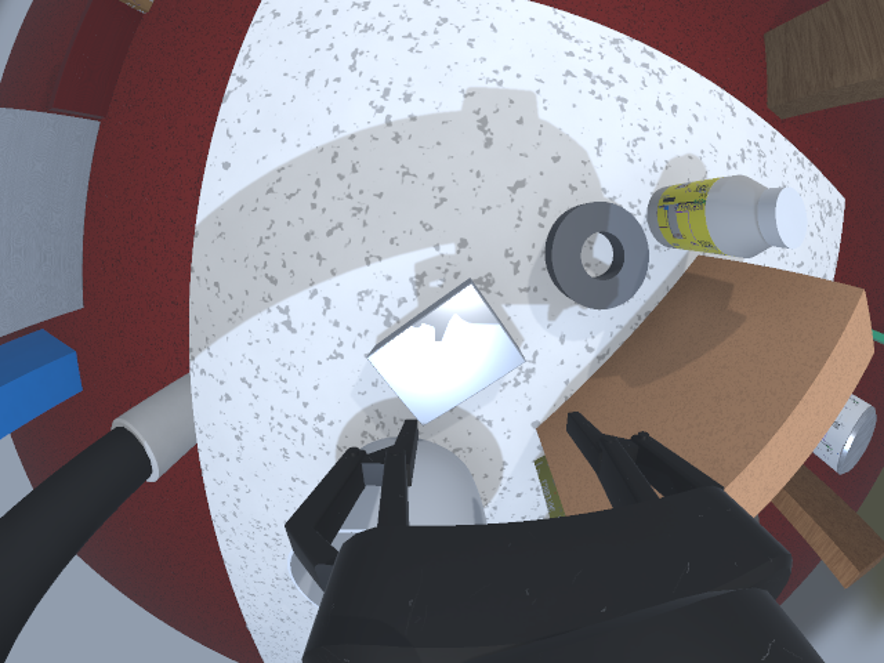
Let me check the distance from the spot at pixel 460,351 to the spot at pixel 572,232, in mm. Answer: 104
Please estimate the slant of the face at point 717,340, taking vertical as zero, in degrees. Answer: 0
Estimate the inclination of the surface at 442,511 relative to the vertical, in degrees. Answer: 1
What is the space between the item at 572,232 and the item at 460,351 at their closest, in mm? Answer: 45
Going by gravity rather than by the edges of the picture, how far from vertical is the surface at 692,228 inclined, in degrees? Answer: 0
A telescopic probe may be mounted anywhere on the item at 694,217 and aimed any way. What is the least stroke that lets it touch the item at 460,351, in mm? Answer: 131
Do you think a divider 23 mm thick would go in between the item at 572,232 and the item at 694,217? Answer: No
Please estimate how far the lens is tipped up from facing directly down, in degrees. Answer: 16
